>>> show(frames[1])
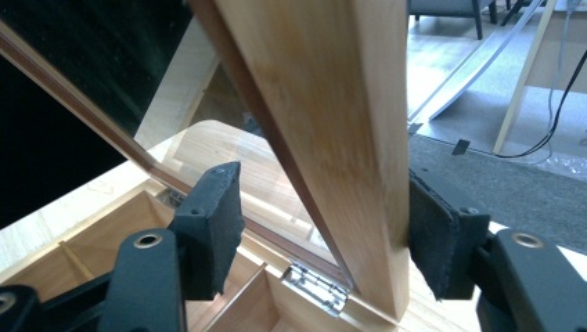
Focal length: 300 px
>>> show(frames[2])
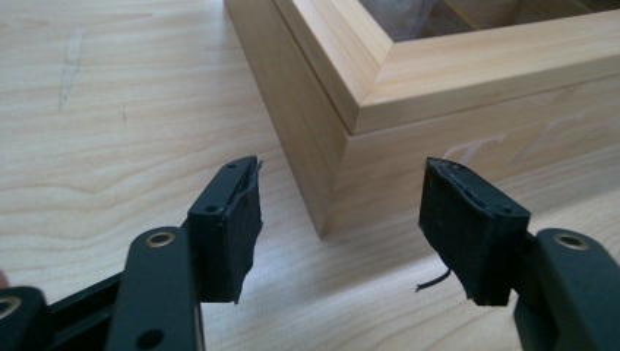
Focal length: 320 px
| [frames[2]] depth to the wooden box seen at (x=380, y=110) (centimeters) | 9.2 |
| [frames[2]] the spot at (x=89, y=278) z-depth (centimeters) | 13.3 |
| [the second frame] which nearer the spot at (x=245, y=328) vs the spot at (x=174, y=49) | spot at (x=245, y=328) |
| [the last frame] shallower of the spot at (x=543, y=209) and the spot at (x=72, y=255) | spot at (x=72, y=255) |
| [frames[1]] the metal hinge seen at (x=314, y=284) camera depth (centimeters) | 17.1 |
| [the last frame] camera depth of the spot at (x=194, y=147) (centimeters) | 17.6 |
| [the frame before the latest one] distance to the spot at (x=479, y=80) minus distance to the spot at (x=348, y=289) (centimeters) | 173.7 |
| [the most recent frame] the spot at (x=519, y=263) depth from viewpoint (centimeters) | 7.1 |
